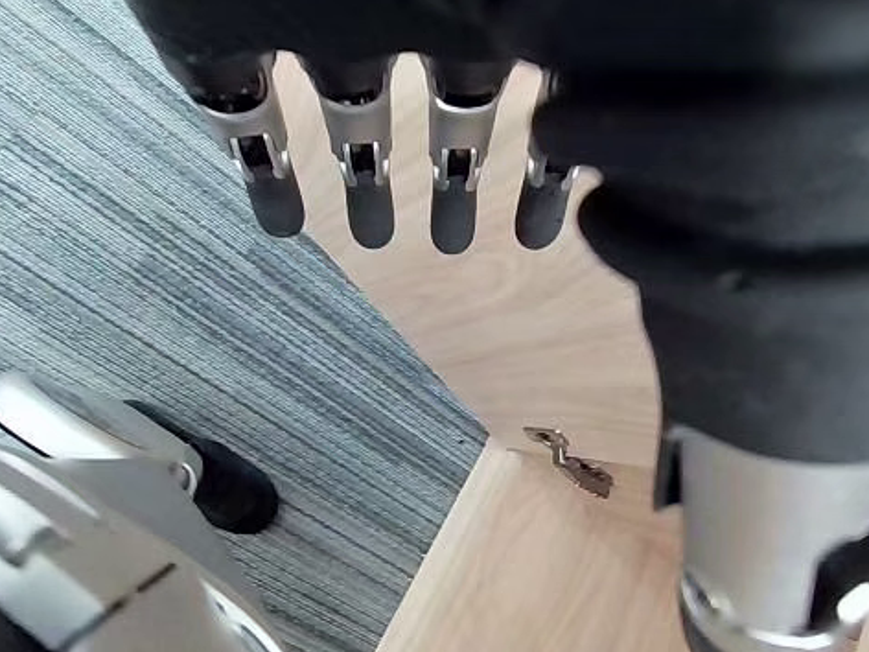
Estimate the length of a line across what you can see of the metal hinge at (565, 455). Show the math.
Physical span: about 10.6 cm
Opposite edges: (533, 427), (608, 493)
Span in pixels = sqrt((608 - 533)^2 + (493 - 427)^2) = 100 px
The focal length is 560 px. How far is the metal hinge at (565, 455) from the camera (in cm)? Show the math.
Distance from the camera = focal length * physical span / span in pixels = 560 * 10.6 / 100 = 59.4 cm
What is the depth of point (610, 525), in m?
0.707
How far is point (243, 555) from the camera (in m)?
0.593
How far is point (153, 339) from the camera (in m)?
0.575
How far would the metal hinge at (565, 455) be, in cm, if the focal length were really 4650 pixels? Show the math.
Distance from the camera = focal length * physical span / span in pixels = 4650 * 10.6 / 100 = 492.9 cm
